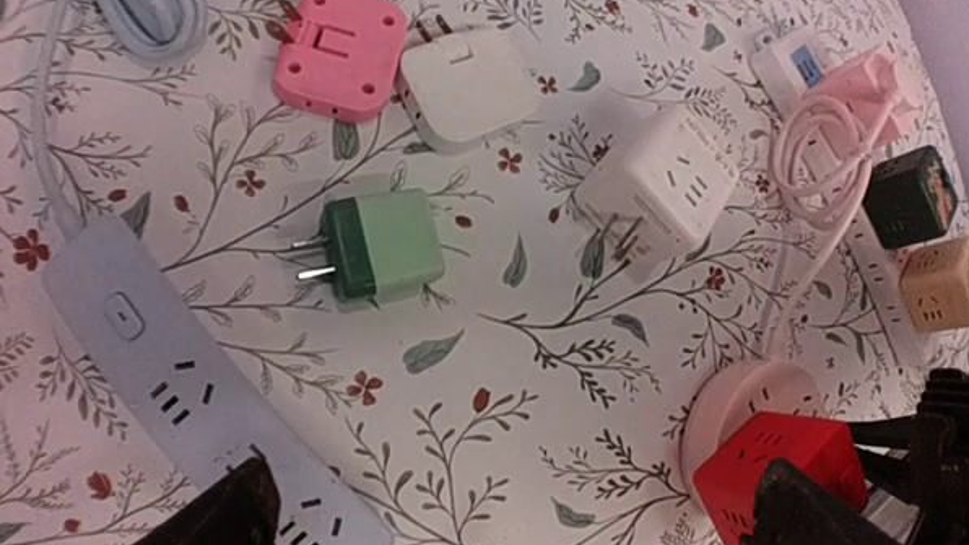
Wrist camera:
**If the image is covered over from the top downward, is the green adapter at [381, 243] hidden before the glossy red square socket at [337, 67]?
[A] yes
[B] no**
[B]

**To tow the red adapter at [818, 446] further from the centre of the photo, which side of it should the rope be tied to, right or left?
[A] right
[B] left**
[A]

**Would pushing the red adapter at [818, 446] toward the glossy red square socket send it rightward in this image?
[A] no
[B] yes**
[A]

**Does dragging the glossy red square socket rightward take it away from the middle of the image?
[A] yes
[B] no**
[B]

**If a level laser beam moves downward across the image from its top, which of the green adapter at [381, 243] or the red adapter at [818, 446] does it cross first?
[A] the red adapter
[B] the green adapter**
[B]

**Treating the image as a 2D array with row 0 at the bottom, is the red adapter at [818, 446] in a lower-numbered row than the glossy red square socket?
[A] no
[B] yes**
[B]

